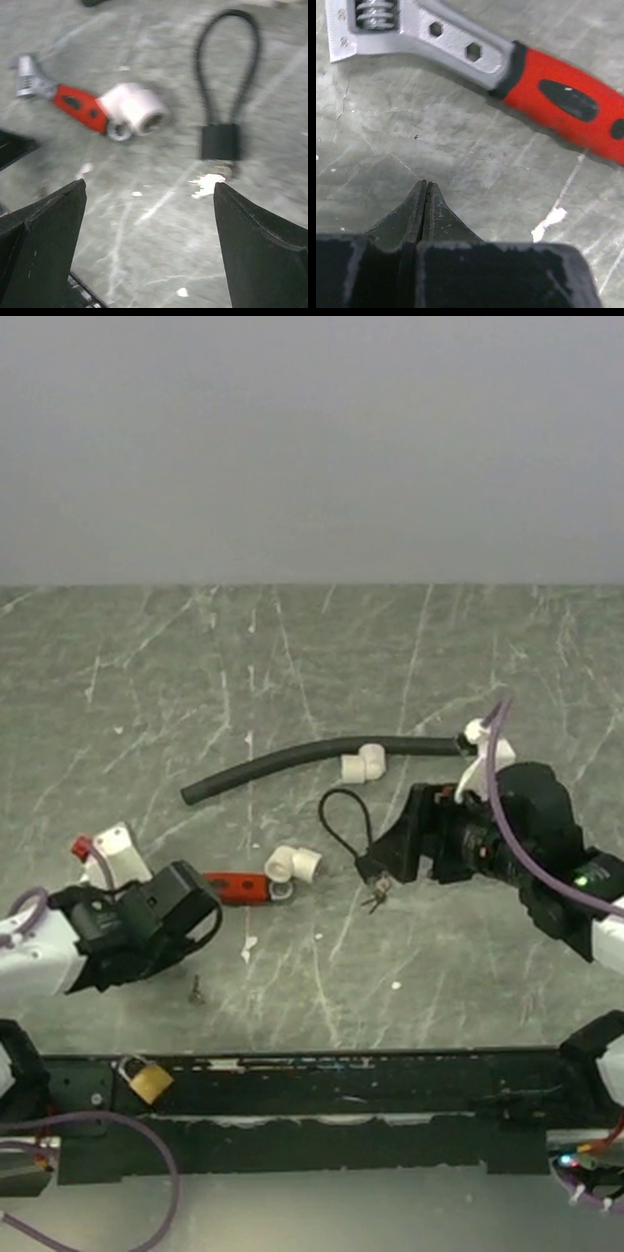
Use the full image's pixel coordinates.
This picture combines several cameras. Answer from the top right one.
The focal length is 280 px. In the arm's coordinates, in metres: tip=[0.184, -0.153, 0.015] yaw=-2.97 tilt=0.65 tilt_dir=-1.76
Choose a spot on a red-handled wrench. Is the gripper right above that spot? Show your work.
Red-handled wrench: pixel (553, 96)
Spot straight below the gripper: (424, 181)
Gap right in the picture ≈ 0.063 m
Gap up in the picture ≈ 0.048 m
Picture right, in the arm's axes = (cos(yaw), sin(yaw)) = (cos(-2.97), sin(-2.97)) = (-0.985, -0.171)
Picture up, in the arm's axes = (-sin(yaw), cos(yaw)) = (0.171, -0.985)
Move = gap right · picture right + gap up · picture up = 0.063 · (-0.985, -0.171) + 0.048 · (0.171, -0.985) = (-0.054, -0.058) m
Goal = tip + move = (0.184, -0.153) + (-0.054, -0.058) = (0.130, -0.211) m
Length of the move = √((-0.054)² + (-0.058)²) = 0.079 m
Lined up (within 0.02 m)? 0.079 ≥ 0.02, so no
